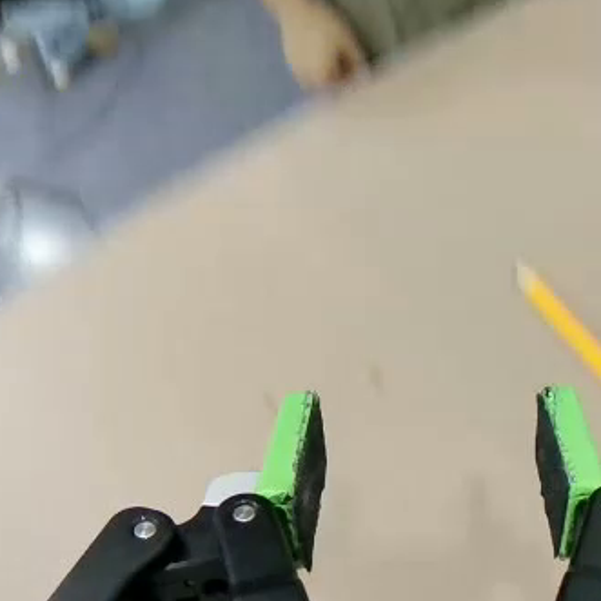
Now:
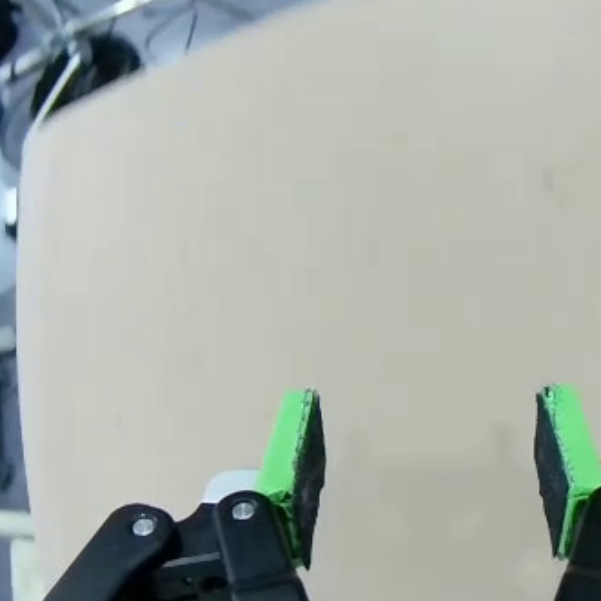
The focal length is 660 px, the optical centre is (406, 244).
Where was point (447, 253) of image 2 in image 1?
[206, 480]
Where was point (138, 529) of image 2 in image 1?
on the gripper
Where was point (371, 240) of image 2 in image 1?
[147, 478]
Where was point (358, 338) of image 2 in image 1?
hidden
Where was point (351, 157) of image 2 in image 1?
[119, 406]
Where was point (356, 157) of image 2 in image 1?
[123, 406]
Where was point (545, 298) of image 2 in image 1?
hidden
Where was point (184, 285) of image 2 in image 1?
[18, 533]
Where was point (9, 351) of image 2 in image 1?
out of view
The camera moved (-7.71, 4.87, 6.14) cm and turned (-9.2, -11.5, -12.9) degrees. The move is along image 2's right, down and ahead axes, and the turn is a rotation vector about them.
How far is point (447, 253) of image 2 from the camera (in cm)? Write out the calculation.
In image 1: (206, 480)
Lens distortion: too large to triangulate
Depth by eye ~ 30.1 cm
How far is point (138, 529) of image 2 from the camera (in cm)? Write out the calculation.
In image 1: it moves with the camera, so can't triangulate
Depth by eye ~ 9.4 cm
